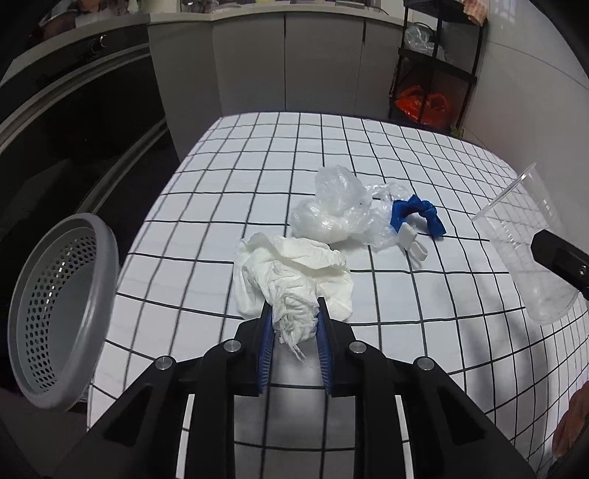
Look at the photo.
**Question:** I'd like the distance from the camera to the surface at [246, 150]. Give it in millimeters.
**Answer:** 302 mm or so.

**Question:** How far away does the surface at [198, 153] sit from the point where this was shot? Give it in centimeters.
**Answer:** Depth: 30.4 cm.

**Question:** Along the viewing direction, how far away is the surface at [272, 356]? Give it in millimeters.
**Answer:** Its depth is about 143 mm.

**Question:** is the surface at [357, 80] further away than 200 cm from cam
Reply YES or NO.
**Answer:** NO.

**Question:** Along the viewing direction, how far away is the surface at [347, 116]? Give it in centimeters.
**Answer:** It's about 39.6 cm away.

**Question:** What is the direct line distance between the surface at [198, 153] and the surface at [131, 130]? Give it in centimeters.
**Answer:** Approximately 38.3 cm.

